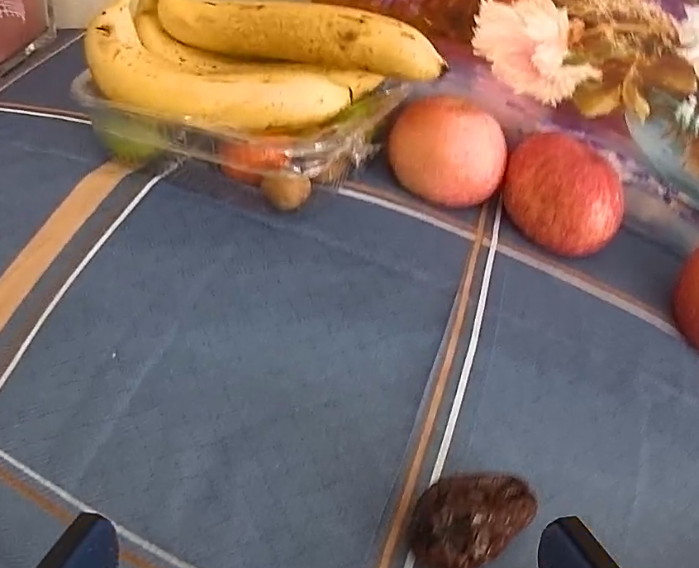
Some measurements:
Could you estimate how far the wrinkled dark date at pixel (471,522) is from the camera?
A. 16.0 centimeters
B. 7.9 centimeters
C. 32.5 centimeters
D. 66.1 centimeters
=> A
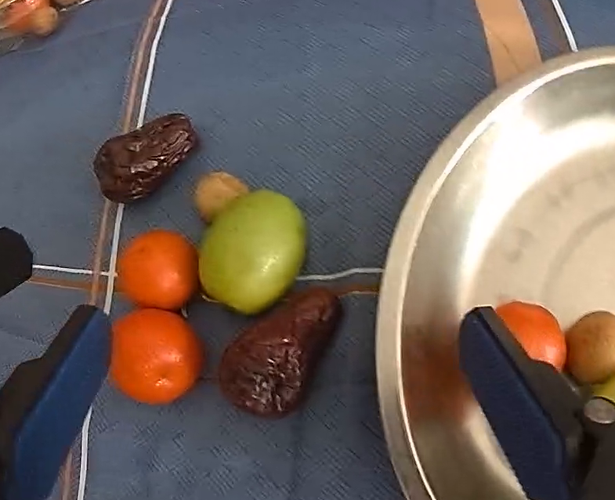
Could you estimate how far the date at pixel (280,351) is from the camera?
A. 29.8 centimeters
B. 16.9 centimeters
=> B
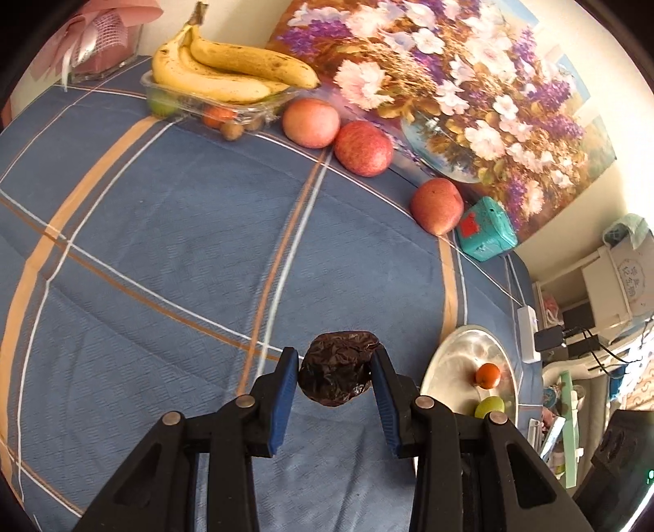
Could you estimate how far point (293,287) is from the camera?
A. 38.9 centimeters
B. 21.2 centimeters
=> B
